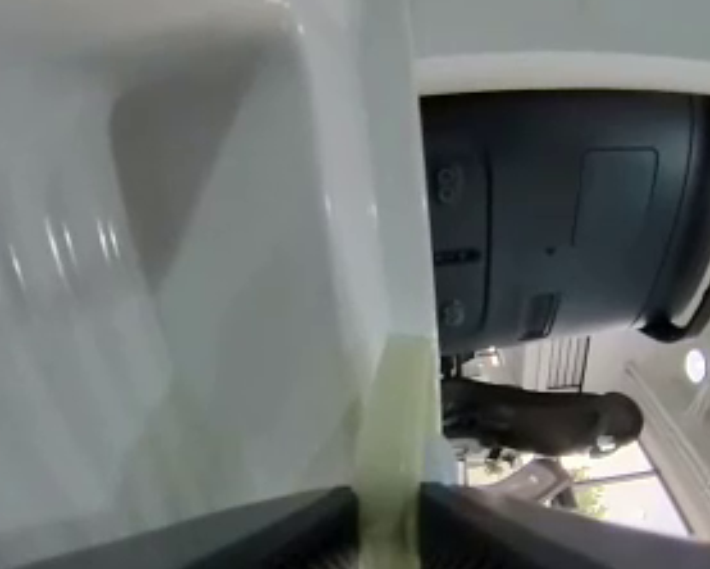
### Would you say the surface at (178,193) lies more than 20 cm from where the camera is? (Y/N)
N

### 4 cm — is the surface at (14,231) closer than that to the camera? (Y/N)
N

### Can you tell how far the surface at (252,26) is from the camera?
Close to 9.0 cm.

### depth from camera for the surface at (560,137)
About 45.7 cm from the camera.

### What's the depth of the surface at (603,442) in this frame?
Somewhere near 97.5 cm.

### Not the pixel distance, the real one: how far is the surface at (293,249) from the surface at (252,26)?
Looks like 6.3 cm.

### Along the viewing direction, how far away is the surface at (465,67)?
Close to 23.6 cm.

